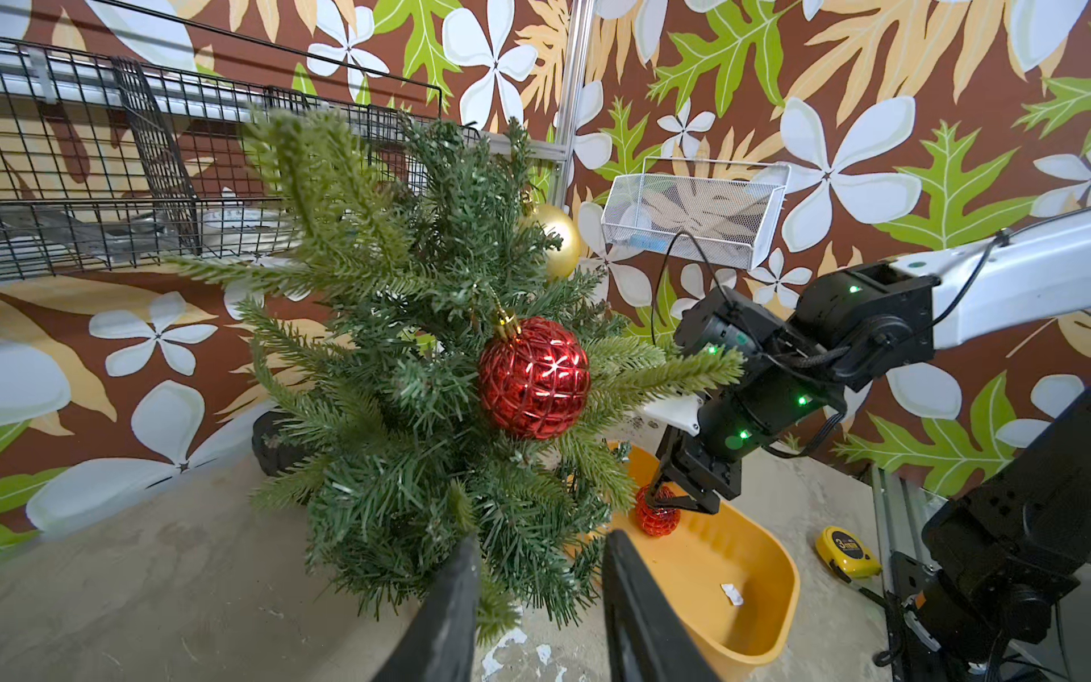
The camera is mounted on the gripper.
Operator: the faceted red ball seen at 535,379, width
Tell me briefly.
Robot: Around 5.0 cm, I'd say.
Operator: As seen in the photo, which lies farther from the camera: the yellow tape measure seen at 848,552 or the faceted red ball seen at 535,379? Tell me briefly.
Robot: The yellow tape measure.
